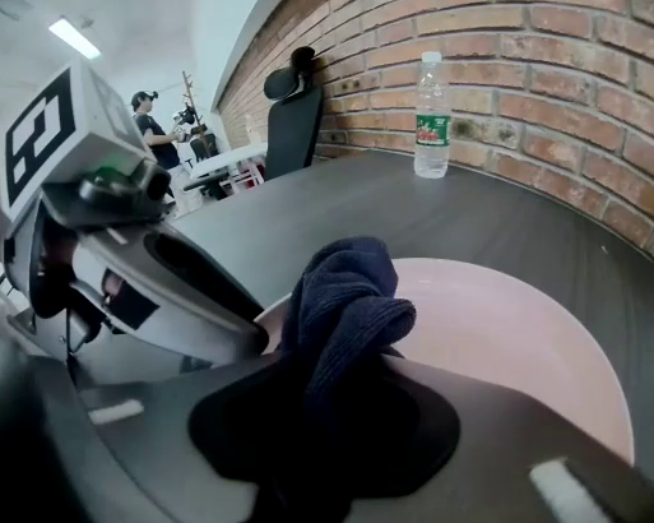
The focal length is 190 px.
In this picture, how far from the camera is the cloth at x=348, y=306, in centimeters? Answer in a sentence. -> The cloth at x=348, y=306 sits about 8.6 centimeters away.
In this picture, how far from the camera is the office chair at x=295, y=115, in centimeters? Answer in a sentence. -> The office chair at x=295, y=115 sits about 58.8 centimeters away.
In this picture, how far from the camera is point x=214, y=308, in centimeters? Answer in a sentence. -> Point x=214, y=308 sits about 7.9 centimeters away.
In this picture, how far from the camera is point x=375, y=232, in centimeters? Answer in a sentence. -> Point x=375, y=232 sits about 22.4 centimeters away.
